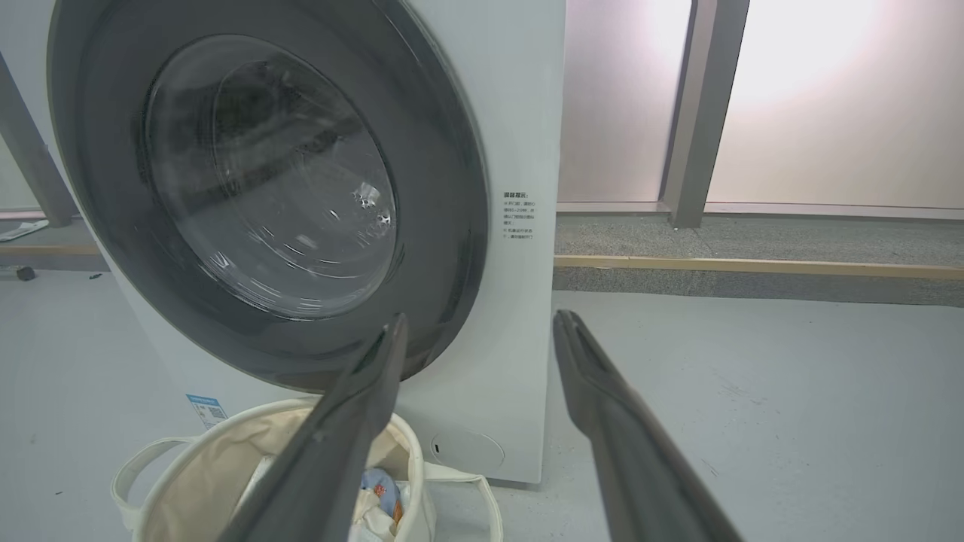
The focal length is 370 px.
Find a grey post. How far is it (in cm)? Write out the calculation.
Pixel: (697, 106)
Opposite edges: (675, 107), (725, 116)
Size in pixels = √((725 - 675)² + (116 - 107)²) = 51 px
Physical size ≈ 15.0 cm
Depth = focal length · physical size / size in pixels = 370 · 15.0 / 51 = 108.8 cm
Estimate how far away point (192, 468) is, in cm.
42.8
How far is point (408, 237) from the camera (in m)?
0.366
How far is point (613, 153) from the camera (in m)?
1.224
